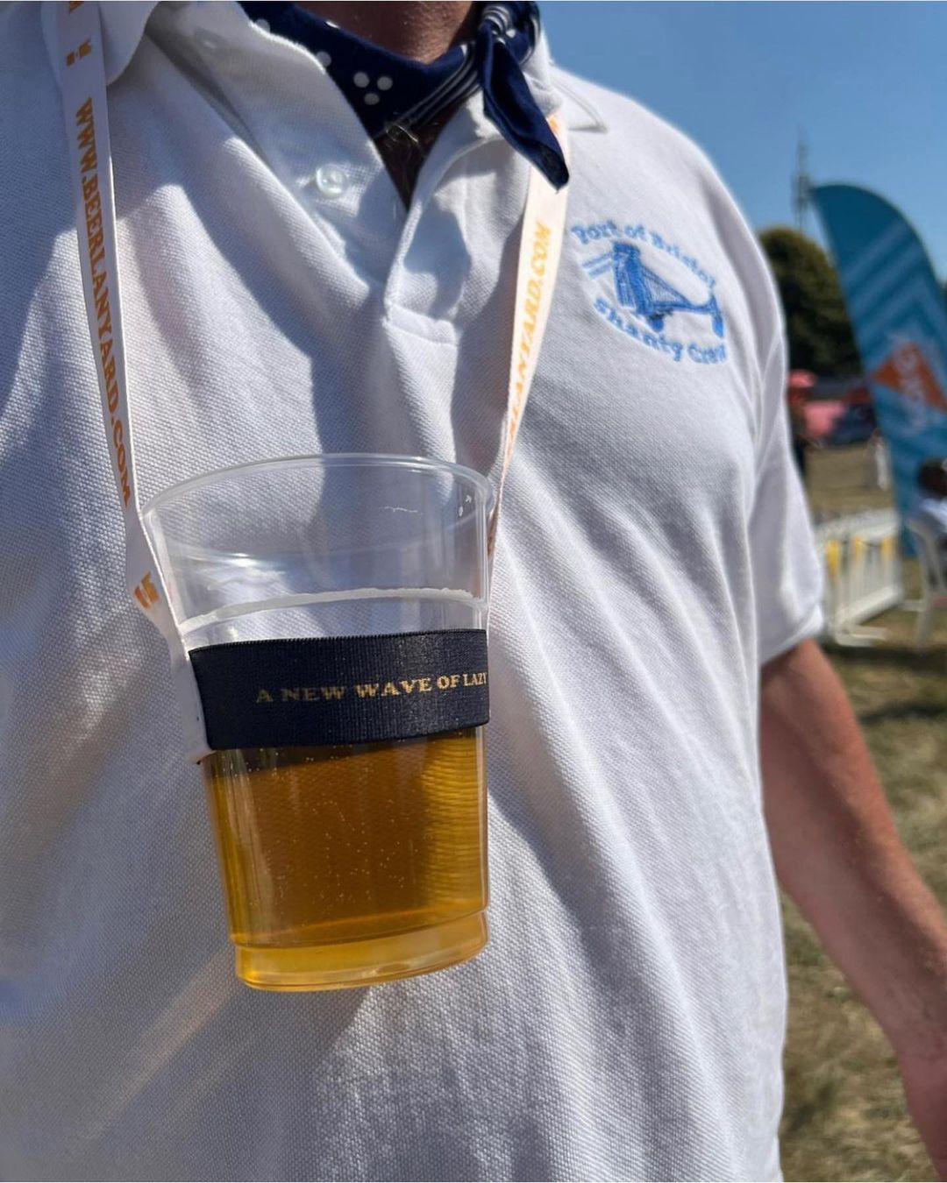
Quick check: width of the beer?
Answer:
Looks like 7.2 cm.
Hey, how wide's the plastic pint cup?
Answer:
roughly 7.6 cm
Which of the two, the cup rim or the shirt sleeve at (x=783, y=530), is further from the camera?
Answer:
It's the shirt sleeve.
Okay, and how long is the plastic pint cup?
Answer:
Approximately 14.5 cm.
